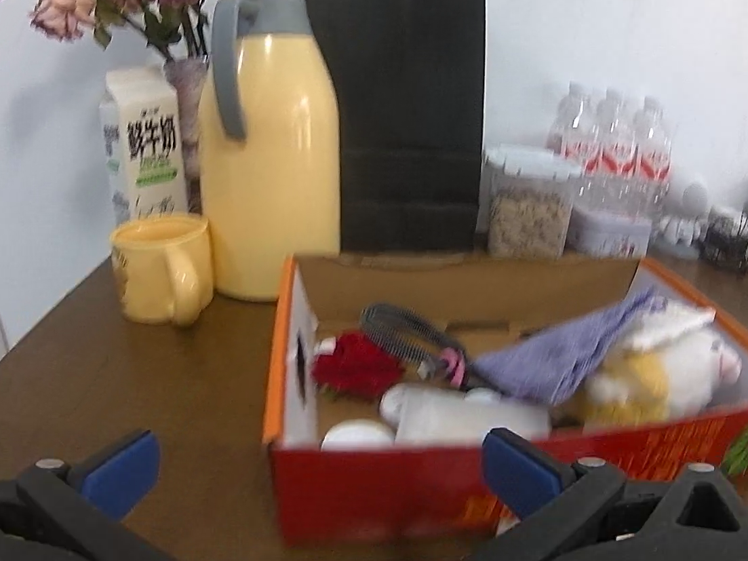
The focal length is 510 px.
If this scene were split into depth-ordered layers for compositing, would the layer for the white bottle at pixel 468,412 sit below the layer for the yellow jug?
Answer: no
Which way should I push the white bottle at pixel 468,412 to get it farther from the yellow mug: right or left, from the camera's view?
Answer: right
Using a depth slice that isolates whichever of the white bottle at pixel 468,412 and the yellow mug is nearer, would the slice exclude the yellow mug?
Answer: yes
